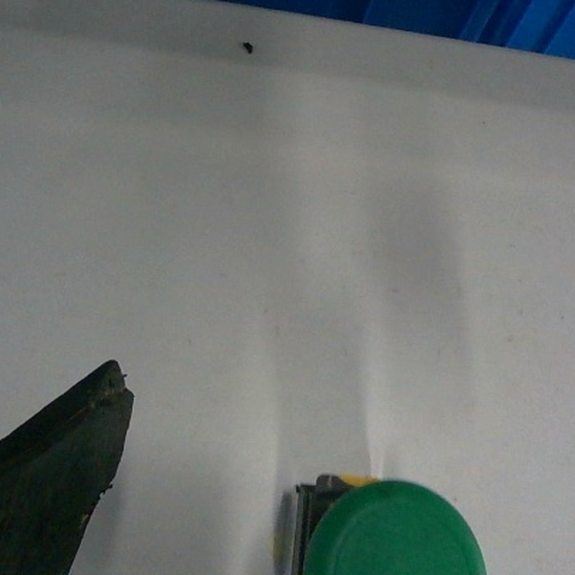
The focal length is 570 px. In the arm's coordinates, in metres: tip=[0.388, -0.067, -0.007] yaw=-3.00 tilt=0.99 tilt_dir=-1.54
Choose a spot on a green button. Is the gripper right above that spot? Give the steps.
Green button: at (390, 533)
Going straight down, the gripper lands at: (292, 450)
Offset right in the image ~ 0.011 m
Offset up in the image ~ -0.025 m
Image right, in the arm's axes = (cos(yaw), sin(yaw)) = (cos(-3.00), sin(-3.00)) = (-0.990, -0.141)
Image up, in the arm's axes = (-sin(yaw), cos(yaw)) = (0.141, -0.990)
Move = offset right * image right + offset up * image up = 0.011 * (-0.990, -0.141) + (-0.025) * (0.141, -0.990) = (-0.014, 0.023) m
Goal = tip + move = (0.388, -0.067) + (-0.014, 0.023) = (0.374, -0.044) m
Length of the move = sqrt((-0.014)**2 + 0.023**2) = 0.027 m
Lined up (within 0.02 m)? 0.027 >= 0.02, so no
